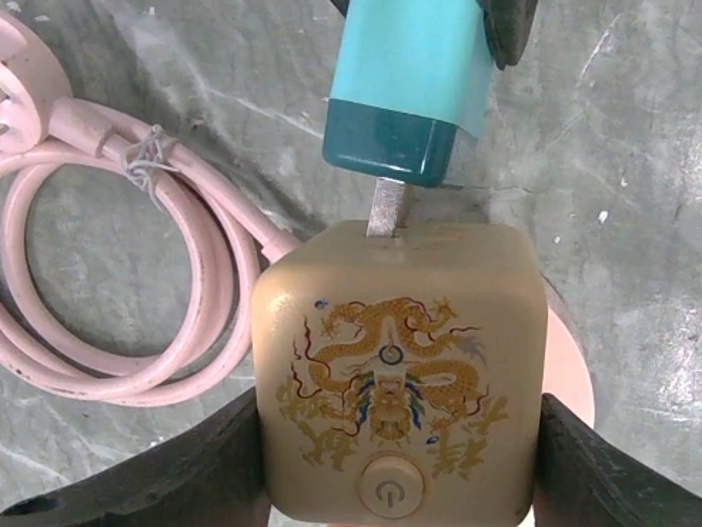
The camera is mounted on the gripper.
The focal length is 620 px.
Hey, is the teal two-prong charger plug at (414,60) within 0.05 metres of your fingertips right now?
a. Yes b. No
b.
